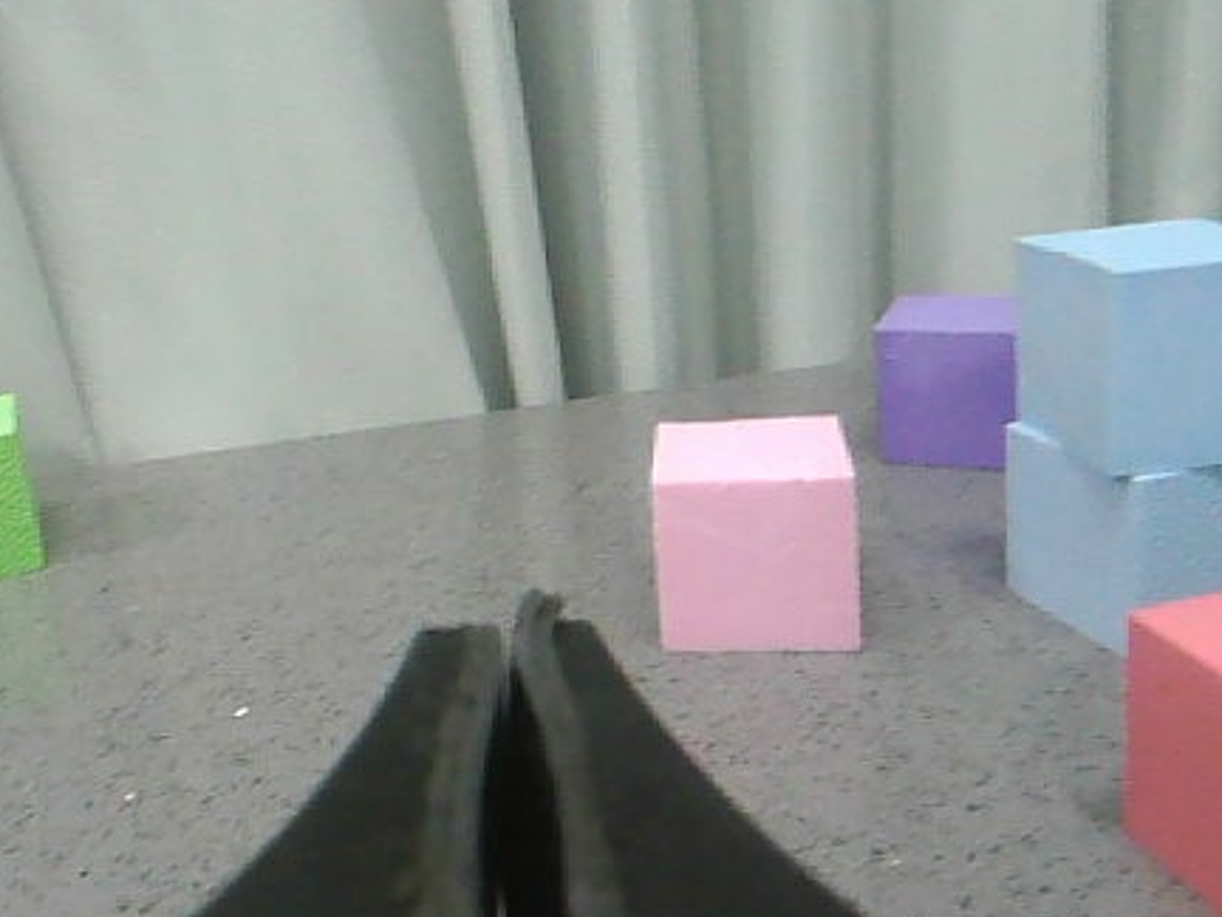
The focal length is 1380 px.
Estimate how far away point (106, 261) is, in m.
0.683
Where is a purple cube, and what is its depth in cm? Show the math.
Position in the image: (943, 349)
Opposite edges: (946, 295), (946, 465)
Apparent size = 465 - 295 = 170 px
True size ≈ 7.5 cm
Distance from the camera = focal length × true size / apparent size = 1380 × 7.5 / 170 = 60.9 cm
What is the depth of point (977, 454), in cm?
57.5
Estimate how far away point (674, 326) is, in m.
0.755
